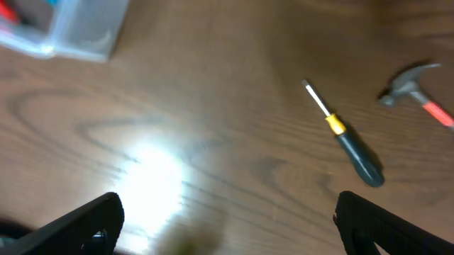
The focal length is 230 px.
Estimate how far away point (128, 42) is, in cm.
27.7
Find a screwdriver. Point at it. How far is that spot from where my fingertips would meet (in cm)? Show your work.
Where the fingertips would meet: at (224, 211), depth ~ 9.5 cm
Screwdriver: at (362, 159), depth ~ 25.9 cm
Forward = object depth - fingertip depth = 25.9 - 9.5 = 16.4 cm
Right of the fingertips ~ 15.5 cm
Down from the fingertips ~ 0.2 cm
Straight-line distance = sqrt(forward**2 + right**2 + down**2) = sqrt(16.4**2 + 15.5**2 + 0.2**2) = 22.6 cm
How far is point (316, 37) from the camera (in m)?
0.26
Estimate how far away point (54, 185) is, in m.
0.31
